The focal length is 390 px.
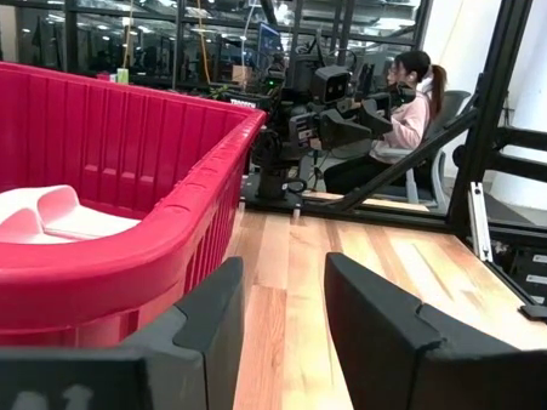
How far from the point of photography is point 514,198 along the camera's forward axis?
4715 mm

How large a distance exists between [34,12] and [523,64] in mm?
5330

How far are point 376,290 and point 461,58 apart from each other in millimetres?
4376

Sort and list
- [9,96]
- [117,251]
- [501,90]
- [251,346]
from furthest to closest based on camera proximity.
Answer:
[501,90], [9,96], [251,346], [117,251]

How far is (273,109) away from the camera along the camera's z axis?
0.71 m

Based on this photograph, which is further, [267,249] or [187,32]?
[187,32]

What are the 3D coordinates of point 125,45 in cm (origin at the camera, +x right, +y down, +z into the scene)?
(-162.0, -174.0, 418.2)

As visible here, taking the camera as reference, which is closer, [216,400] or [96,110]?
[216,400]

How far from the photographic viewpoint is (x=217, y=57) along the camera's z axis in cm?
407.2

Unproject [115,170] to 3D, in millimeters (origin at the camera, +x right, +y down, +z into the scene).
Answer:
(-261, -57, 634)

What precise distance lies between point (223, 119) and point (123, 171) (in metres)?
0.19

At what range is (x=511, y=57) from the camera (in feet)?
2.24

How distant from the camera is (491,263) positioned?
66.6cm

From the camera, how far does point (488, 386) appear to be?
46 mm

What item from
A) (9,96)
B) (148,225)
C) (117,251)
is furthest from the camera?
(9,96)

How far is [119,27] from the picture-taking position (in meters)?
4.16

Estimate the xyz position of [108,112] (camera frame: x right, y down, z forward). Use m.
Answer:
(-0.263, -0.147, 0.608)

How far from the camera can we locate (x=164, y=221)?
134 mm

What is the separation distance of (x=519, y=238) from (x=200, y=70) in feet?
12.76

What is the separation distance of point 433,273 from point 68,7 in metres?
4.86

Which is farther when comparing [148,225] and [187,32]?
[187,32]

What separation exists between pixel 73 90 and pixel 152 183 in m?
0.19

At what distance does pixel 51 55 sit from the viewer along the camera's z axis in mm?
4282
